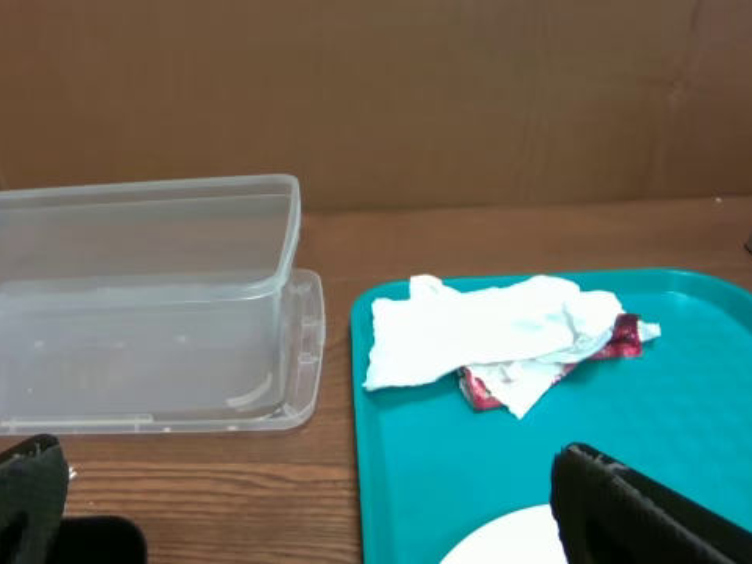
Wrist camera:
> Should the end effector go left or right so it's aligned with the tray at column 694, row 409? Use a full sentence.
Relative to the end effector, the tray falls on the right.
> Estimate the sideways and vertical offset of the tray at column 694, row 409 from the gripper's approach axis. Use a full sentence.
The sideways and vertical offset from the gripper's axis to the tray at column 694, row 409 is 23.2 cm to the right and 13.1 cm down.
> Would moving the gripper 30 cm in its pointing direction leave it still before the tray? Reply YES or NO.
NO
